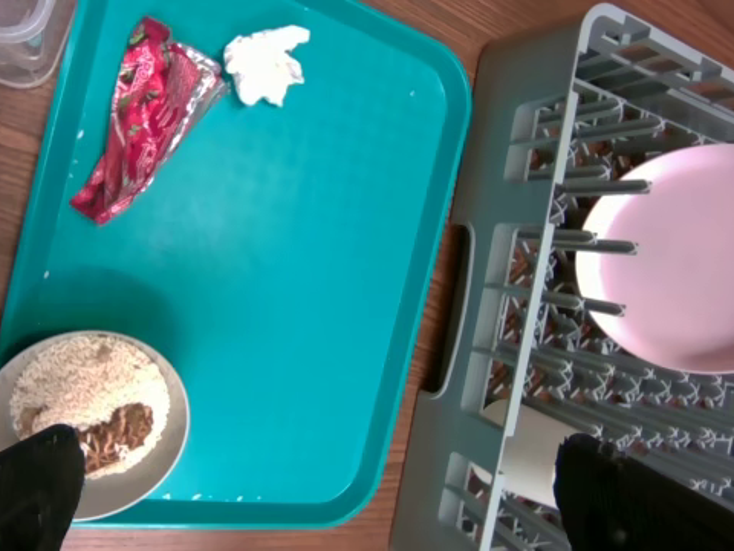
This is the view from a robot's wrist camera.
please estimate depth for the spot at x=5, y=211
Give it in m. No need to be exact. about 0.29 m
Taking the wrapper at pixel x=136, y=136 as the closer one, how much farther is the spot at x=713, y=69 in m? No need to be exact. about 0.15 m
Which one is closer up, the tissue at pixel x=266, y=65 or the spot at x=558, y=103? the tissue at pixel x=266, y=65
Ranking the spot at x=45, y=476 and the spot at x=681, y=412 by distance from the camera, which comes out farther? the spot at x=681, y=412
What is the depth separation between the spot at x=196, y=273 and the spot at x=612, y=63, the farther of the two in m? No need to be exact. about 0.09 m
Based on this photo, what's the distance between the wrapper at pixel x=136, y=136 and the tissue at pixel x=266, y=65 in m? No need to be exact. about 0.10 m
How far apart are the spot at x=681, y=412 and the spot at x=558, y=103 in real space, point to point in m? No need to be exact. about 0.40 m
Can you measure the spot at x=196, y=273 to the spot at x=612, y=63 in m? No need to be exact. about 0.39 m
